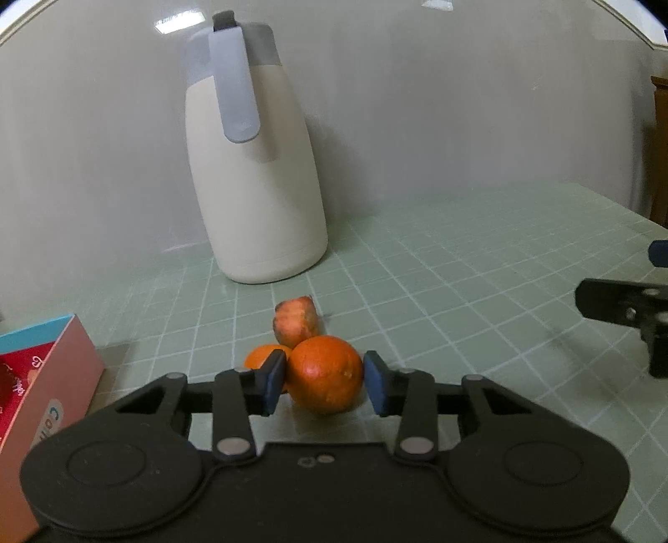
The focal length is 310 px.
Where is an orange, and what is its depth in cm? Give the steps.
Position in the image: (323, 376)
Opposite edges: (289, 359), (360, 389)
Span in the image = sqrt((360 - 289)^2 + (389 - 359)^2) = 77 px
Physical span: about 3.8 cm
Distance from the camera = focal length * physical span / span in the image = 310 * 3.8 / 77 = 15.3 cm
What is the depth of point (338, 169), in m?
0.421
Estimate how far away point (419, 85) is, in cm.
38.2
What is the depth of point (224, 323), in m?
0.261
